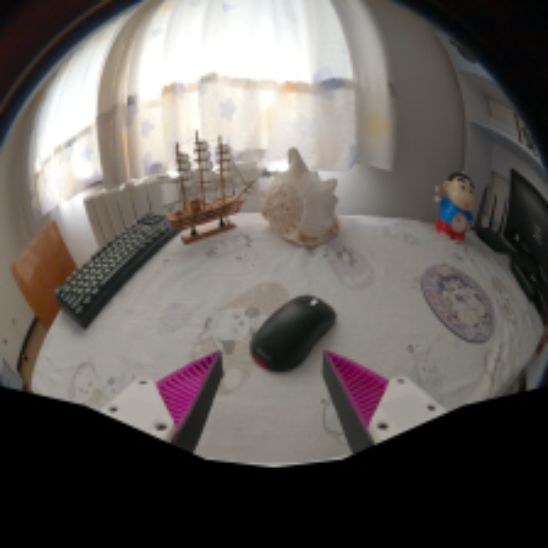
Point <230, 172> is 14 cm above the table.
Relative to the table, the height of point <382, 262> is 0 cm.
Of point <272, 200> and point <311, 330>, point <272, 200> is higher.
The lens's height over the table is 23 cm.
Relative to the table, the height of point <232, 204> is 6 cm.
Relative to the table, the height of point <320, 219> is 5 cm.
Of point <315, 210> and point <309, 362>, point <309, 362> is lower.
